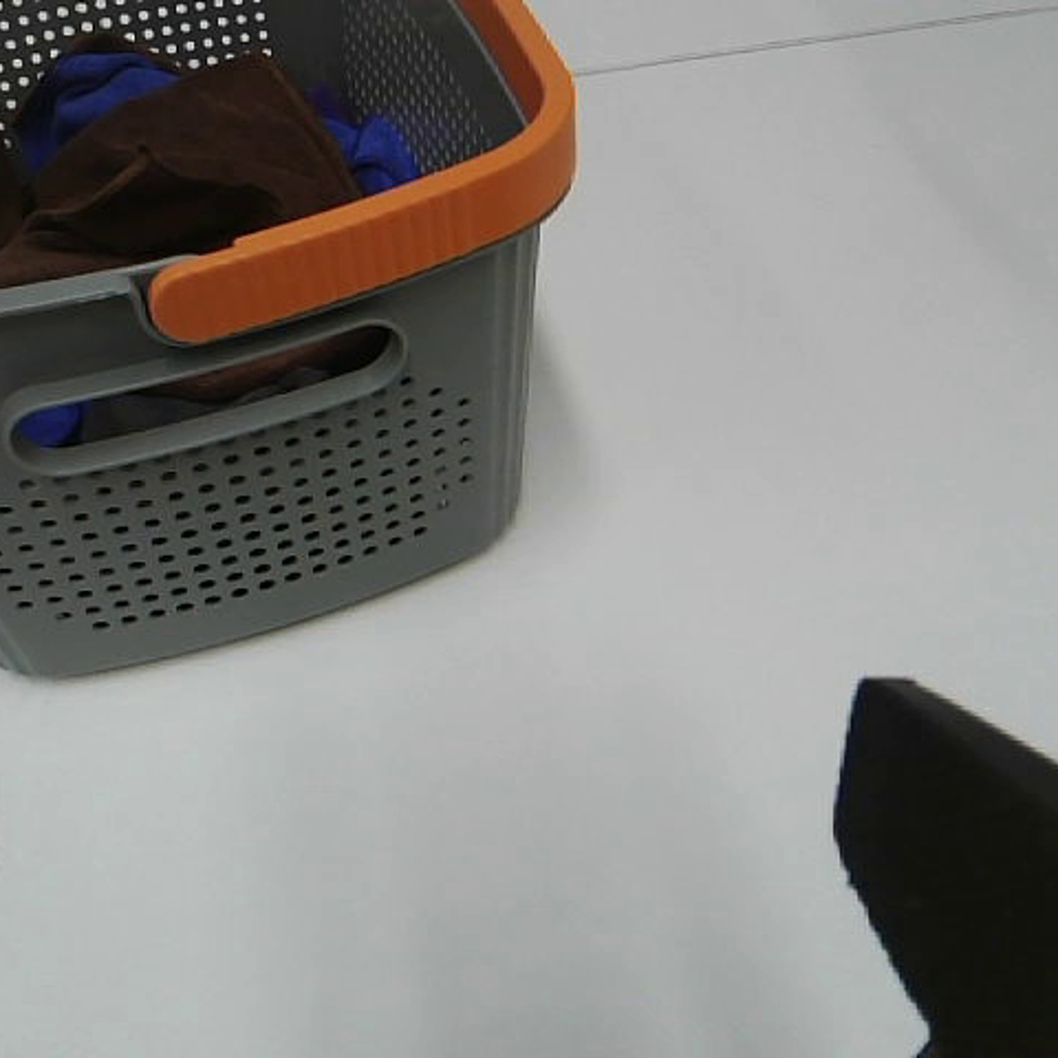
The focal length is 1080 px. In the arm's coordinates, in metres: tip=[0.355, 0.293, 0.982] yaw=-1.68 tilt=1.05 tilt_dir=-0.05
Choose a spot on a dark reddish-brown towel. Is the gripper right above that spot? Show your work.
Dark reddish-brown towel: at (166, 166)
Where the gripper would land: below the picture
Offset right in the picture ≈ -0.111 m
Offset up in the picture ≈ 0.339 m
Picture right, in the arm's axes = (cos(yaw), sin(yaw)) = (cos(-1.68), sin(-1.68)) = (-0.109, -0.994)
Picture up, in the arm's axes = (-sin(yaw), cos(yaw)) = (0.994, -0.109)
Move = offset right * picture right + offset up * picture up = -0.111 * (-0.109, -0.994) + 0.339 * (0.994, -0.109) = (0.349, 0.073) m
Target = tip + move = (0.355, 0.293) + (0.349, 0.073) = (0.704, 0.366) m
Distance to move = sqrt(0.349^2 + 0.073^2) = 0.357 m
Lined up (within 0.02 m)? 0.357 >= 0.02, so no
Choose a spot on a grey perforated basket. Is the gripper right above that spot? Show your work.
Grey perforated basket: at (234, 505)
Where the gripper would land: below the picture
Offset right in the picture ≈ -0.069 m
Offset up in the picture ≈ 0.173 m
Picture right, in the arm's axes = (cos(yaw), sin(yaw)) = (cos(-1.68), sin(-1.68)) = (-0.109, -0.994)
Picture up, in the arm's axes = (-sin(yaw), cos(yaw)) = (0.994, -0.109)
Move = offset right * picture right + offset up * picture up = -0.069 * (-0.109, -0.994) + 0.173 * (0.994, -0.109) = (0.179, 0.050) m
Target = tip + move = (0.355, 0.293) + (0.179, 0.050) = (0.534, 0.343) m
Distance to move = sqrt(0.179^2 + 0.050^2) = 0.186 m
Lined up (within 0.02 m)? 0.186 >= 0.02, so no
